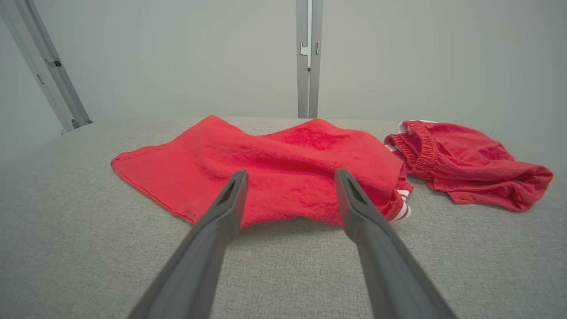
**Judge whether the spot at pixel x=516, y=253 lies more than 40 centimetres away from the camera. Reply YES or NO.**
NO.

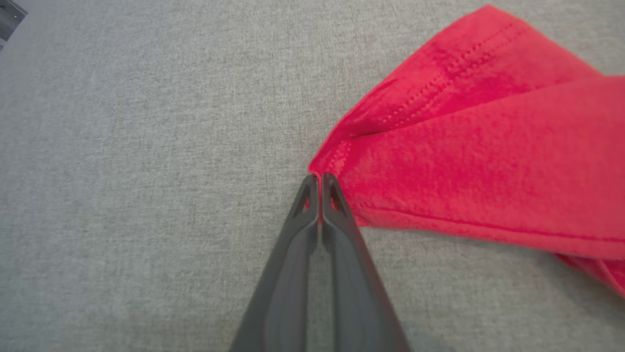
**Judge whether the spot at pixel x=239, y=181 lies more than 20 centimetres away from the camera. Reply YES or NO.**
NO.

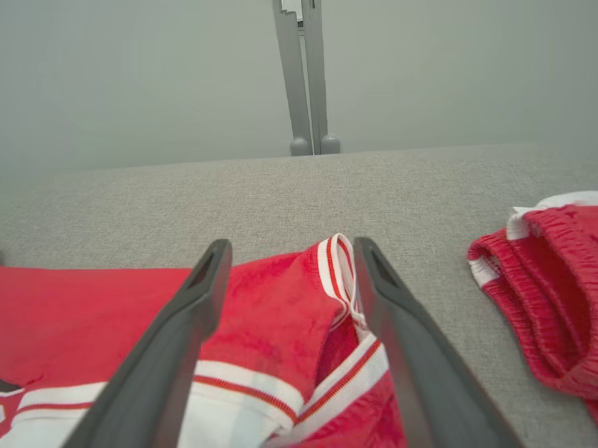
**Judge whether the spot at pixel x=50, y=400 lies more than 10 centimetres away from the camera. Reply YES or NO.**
YES.

